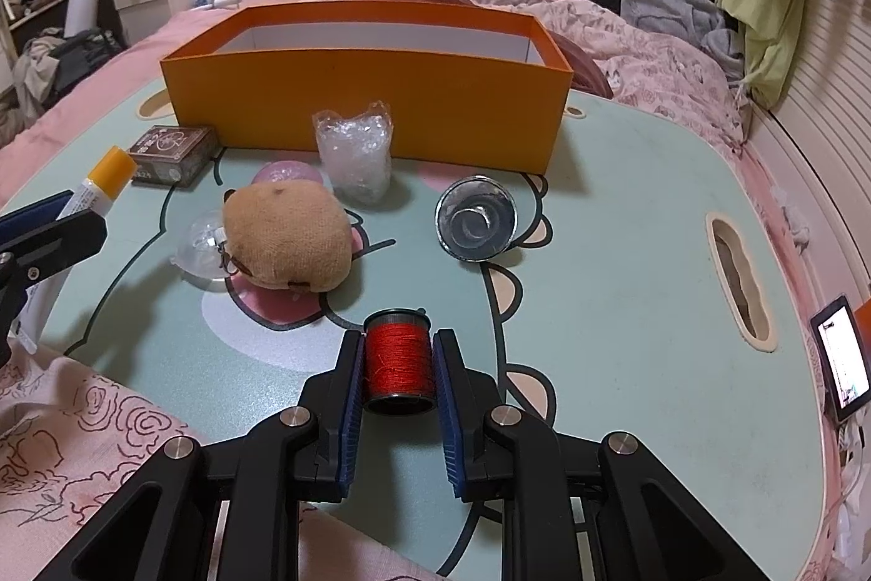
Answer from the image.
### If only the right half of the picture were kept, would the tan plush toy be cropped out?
yes

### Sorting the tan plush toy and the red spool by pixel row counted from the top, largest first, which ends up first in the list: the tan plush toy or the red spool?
the red spool

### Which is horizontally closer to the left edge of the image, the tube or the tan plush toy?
the tube

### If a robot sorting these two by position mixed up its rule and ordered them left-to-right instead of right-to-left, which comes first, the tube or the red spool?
the tube

